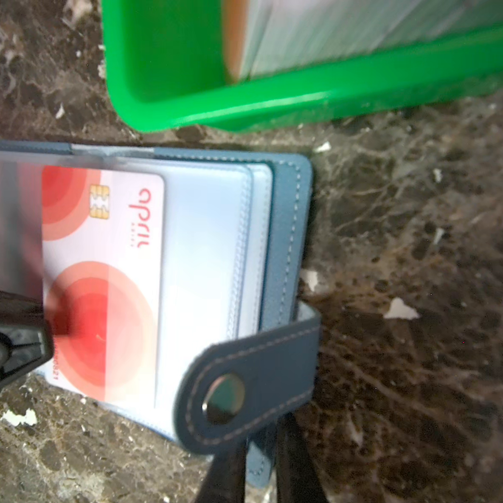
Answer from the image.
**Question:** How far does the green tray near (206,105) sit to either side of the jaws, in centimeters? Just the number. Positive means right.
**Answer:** -1.0

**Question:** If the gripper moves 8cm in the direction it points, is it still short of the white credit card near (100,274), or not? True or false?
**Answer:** false

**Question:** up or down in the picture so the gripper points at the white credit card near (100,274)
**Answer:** up

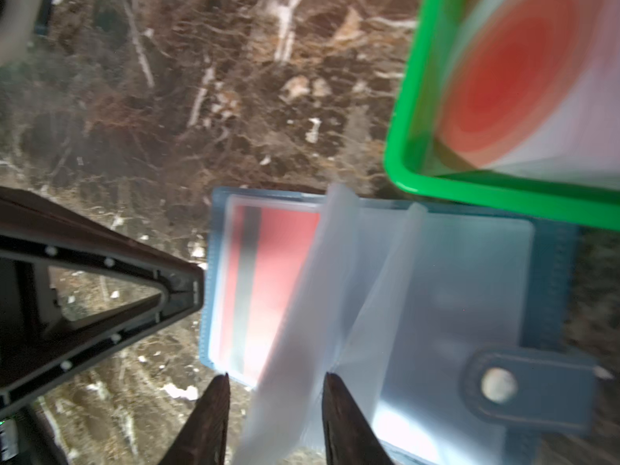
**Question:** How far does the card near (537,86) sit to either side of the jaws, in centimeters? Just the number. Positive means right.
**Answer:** 7.1

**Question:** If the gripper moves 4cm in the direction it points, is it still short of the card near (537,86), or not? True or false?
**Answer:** false

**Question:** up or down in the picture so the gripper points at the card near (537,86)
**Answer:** up

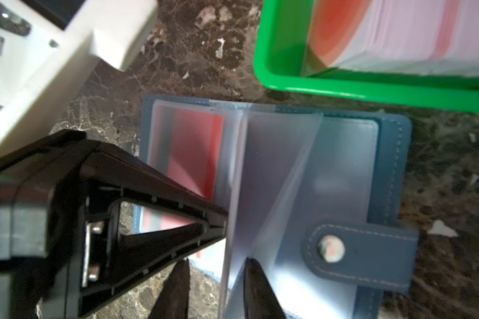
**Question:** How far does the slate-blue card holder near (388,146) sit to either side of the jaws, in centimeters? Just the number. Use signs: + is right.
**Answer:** 7.3

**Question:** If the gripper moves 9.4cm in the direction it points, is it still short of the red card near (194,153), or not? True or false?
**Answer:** false

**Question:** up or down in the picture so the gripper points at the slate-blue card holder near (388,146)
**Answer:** up

